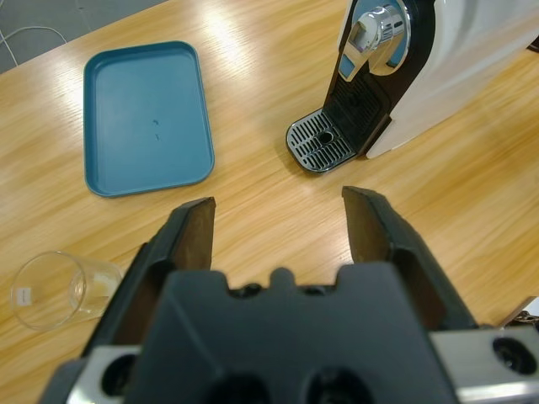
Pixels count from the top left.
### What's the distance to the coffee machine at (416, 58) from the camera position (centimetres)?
approx. 19.1 centimetres

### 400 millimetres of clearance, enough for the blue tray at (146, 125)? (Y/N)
Y

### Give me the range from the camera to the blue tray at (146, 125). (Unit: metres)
approx. 0.355 metres

